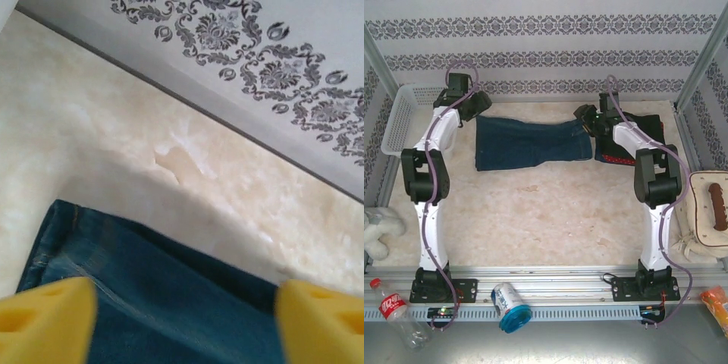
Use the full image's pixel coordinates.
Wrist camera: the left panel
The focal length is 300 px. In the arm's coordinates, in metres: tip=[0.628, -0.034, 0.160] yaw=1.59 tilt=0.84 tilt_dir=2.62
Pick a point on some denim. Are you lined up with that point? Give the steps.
Denim: pixel (174, 304)
Spot straight below the gripper: (91, 272)
Gap right in the image ≈ 0.065 m
Gap up in the image ≈ -0.024 m
Image right, in the arm's axes = (cos(yaw), sin(yaw)) = (cos(1.59), sin(1.59)) = (-0.019, 1.000)
Image up, in the arm's axes = (-sin(yaw), cos(yaw)) = (-1.000, -0.019)
Move = gap right × image right + gap up × image up = 0.065 × (-0.019, 1.000) + (-0.024) × (-1.000, -0.019) = (0.023, 0.065) m
New position = tip + move = (0.628, -0.034) + (0.023, 0.065) = (0.651, 0.031) m
Length of the move = √(0.023² + 0.065²) = 0.069 m
Lined up (within 0.02 m)? 0.069 ≥ 0.02, so no
